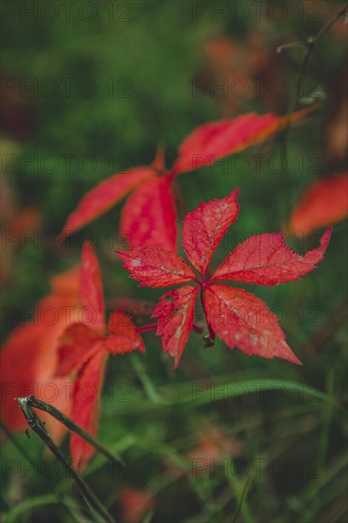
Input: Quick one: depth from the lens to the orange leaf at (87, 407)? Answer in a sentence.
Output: The distance from the camera to the orange leaf at (87, 407) is 32.6 cm.
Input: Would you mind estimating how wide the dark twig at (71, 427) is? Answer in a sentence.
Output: The dark twig at (71, 427) measures 0.3 cm across.
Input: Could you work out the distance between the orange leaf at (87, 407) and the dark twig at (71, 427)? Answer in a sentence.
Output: The 3D distance between the orange leaf at (87, 407) and the dark twig at (71, 427) comes to 1.5 cm.
